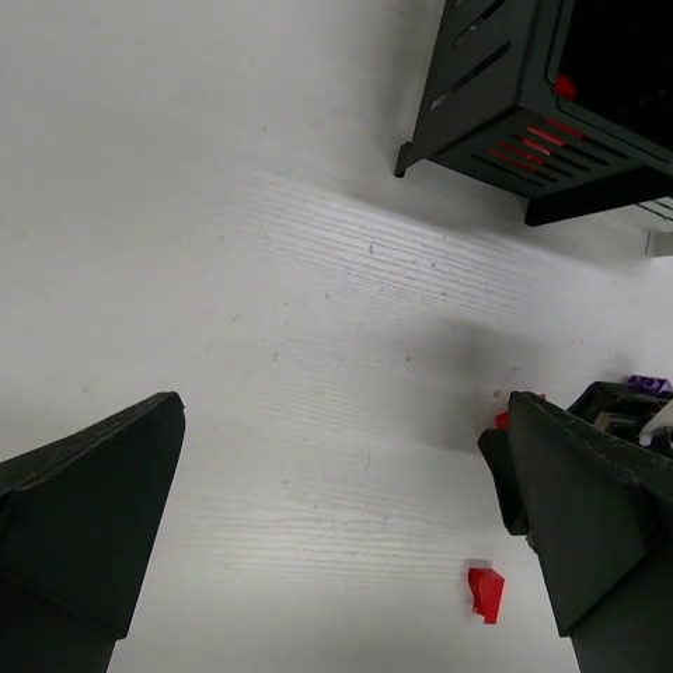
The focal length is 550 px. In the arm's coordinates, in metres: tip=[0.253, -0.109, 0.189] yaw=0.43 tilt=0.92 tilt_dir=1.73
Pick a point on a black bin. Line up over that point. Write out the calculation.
Black bin: pixel (581, 73)
Spot straight below the gripper: (250, 368)
Offset right in the image ~ 0.185 m
Offset up in the image ~ 0.173 m
Image right, in the arm's axes = (cos(yaw), sin(yaw)) = (cos(0.43), sin(0.43)) = (0.909, 0.417)
Image up, in the arm's axes = (-sin(yaw), cos(yaw)) = (-0.417, 0.909)
Move = offset right * image right + offset up * image up = 0.185 * (0.909, 0.417) + 0.173 * (-0.417, 0.909) = (0.096, 0.234) m
Goal = tip + move = (0.253, -0.109) + (0.096, 0.234) = (0.349, 0.125) m
Length of the move = sqrt(0.096**2 + 0.234**2) = 0.253 m
Lined up to begin with (within 0.02 m)? 0.253 >= 0.02, so no
